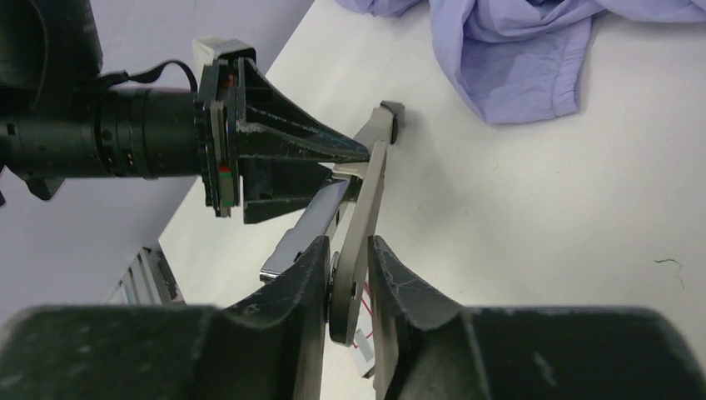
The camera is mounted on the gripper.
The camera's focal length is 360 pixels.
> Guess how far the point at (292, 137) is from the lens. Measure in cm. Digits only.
20.8
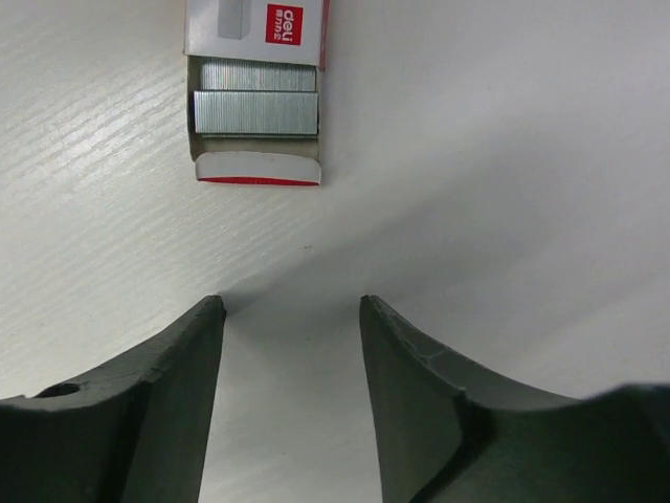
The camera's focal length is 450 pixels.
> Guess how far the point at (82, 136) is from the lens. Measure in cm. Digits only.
13.4
